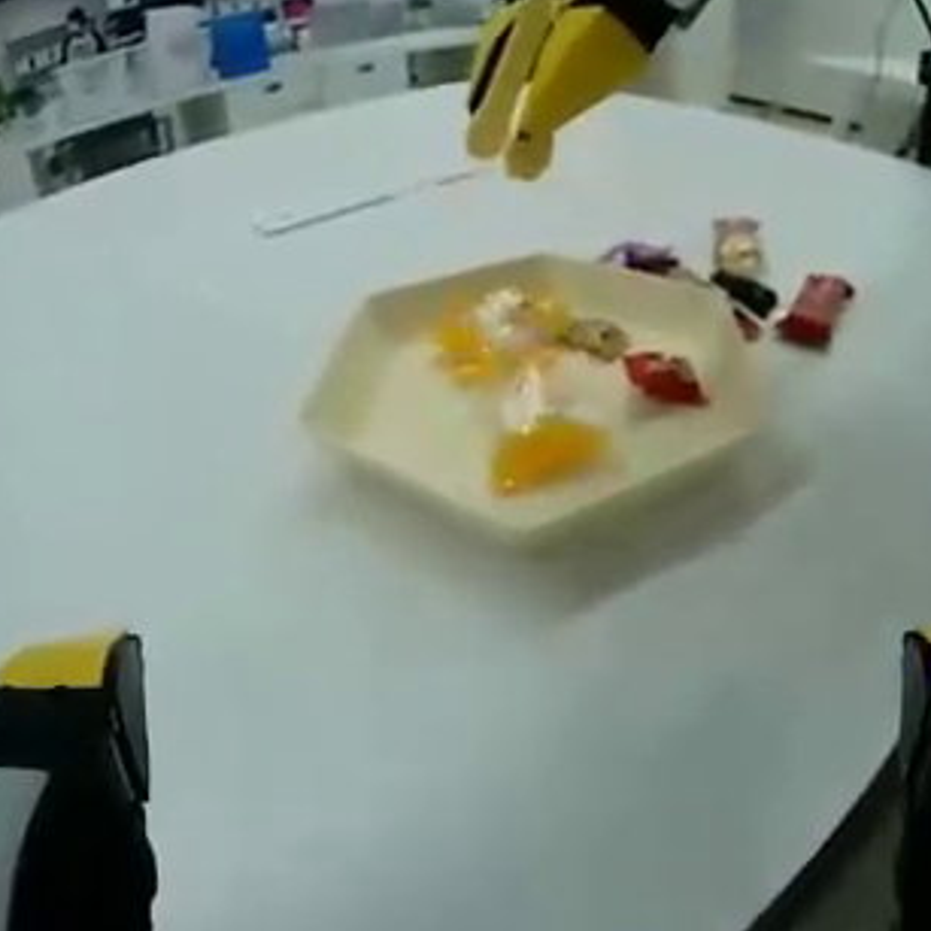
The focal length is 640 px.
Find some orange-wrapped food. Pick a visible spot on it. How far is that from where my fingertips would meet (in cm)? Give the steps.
Where the fingertips would meet: at (492, 622), depth ≈ 12.4 cm
Orange-wrapped food: at (547, 453), depth ≈ 26.4 cm
Forward = object depth − fingertip depth = 26.4 − 12.4 = 14.0 cm
Right of the fingertips ≈ 2.0 cm
Down from the fingertips ≈ -1.8 cm
Distance = √(forward² + right² + down²) = √(14.0² + 2.0² + (-1.8)²) = 14.3 cm
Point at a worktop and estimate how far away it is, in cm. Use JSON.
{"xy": [43, 438], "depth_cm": 31.2}
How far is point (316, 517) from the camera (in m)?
0.26
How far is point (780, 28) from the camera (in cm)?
390.0
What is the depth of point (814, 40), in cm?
373.4
